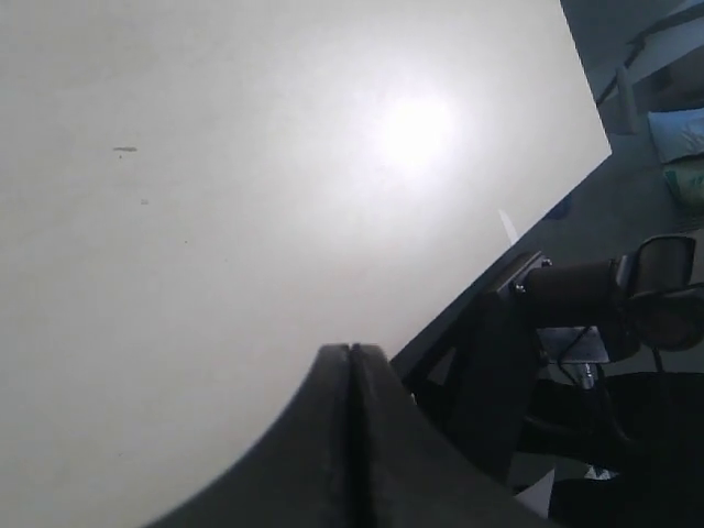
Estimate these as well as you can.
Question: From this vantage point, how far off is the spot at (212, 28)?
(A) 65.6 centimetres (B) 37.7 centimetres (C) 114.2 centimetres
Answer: B

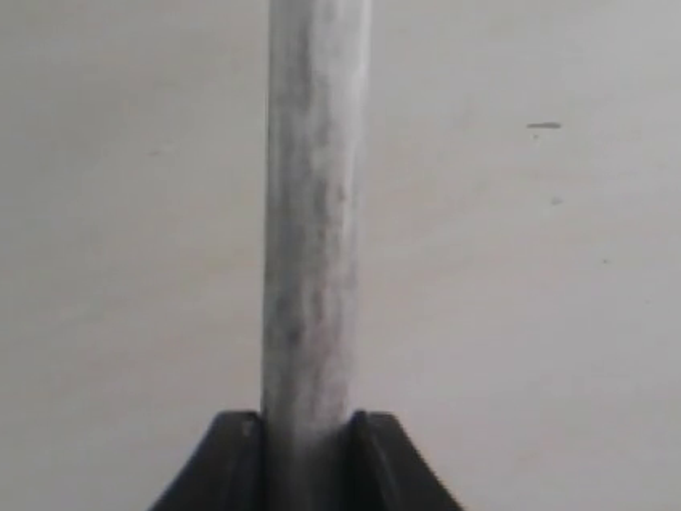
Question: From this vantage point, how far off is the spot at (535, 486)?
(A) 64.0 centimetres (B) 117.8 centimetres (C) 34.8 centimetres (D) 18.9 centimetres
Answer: C

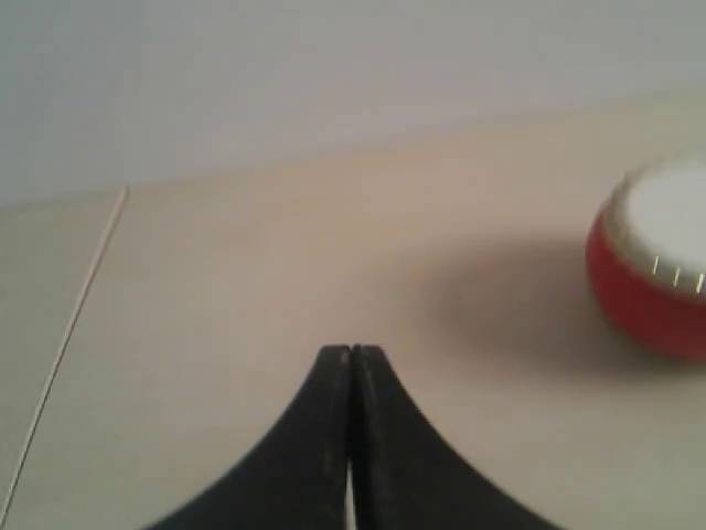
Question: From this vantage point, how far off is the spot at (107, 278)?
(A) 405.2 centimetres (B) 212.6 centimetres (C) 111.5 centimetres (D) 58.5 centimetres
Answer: D

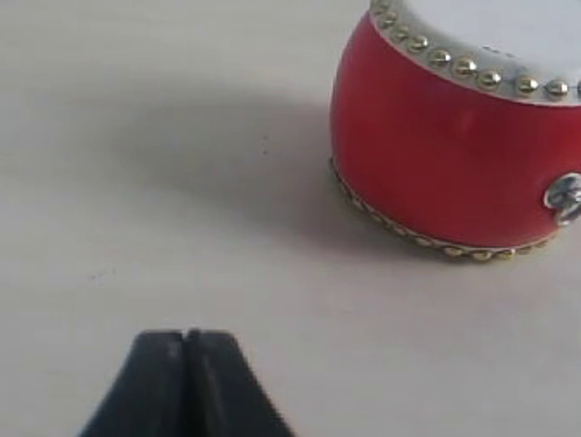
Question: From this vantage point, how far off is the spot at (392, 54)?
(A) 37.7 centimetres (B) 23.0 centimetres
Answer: A

